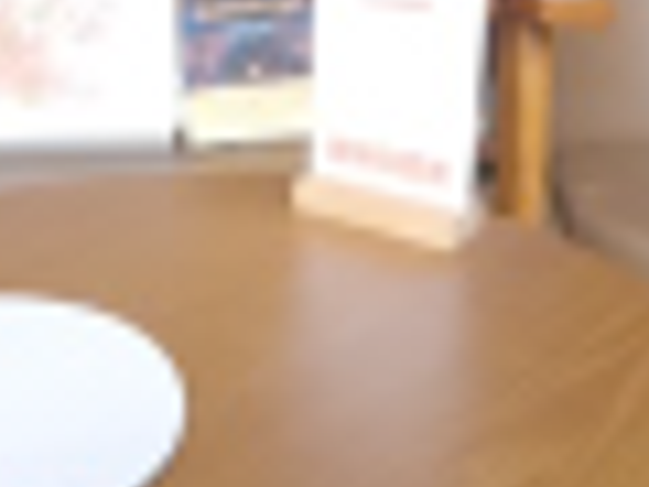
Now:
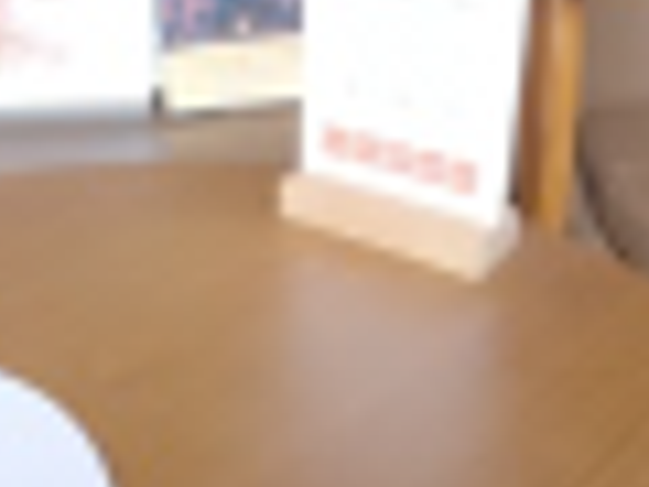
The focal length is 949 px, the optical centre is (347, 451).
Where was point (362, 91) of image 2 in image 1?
[358, 112]
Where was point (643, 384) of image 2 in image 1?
[576, 318]
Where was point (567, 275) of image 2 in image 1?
[523, 247]
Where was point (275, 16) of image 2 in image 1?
[284, 63]
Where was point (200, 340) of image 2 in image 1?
[236, 287]
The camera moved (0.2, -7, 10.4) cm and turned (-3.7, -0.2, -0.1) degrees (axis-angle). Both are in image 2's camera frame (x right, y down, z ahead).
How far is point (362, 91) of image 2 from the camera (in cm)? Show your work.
Same point in image 1: (358, 112)
Lens distortion: too large to triangulate
Depth by eye ≈ 40.3 cm
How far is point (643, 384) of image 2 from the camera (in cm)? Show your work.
Same point in image 1: (576, 318)
Lens distortion: too large to triangulate
Depth by eye ≈ 35.1 cm
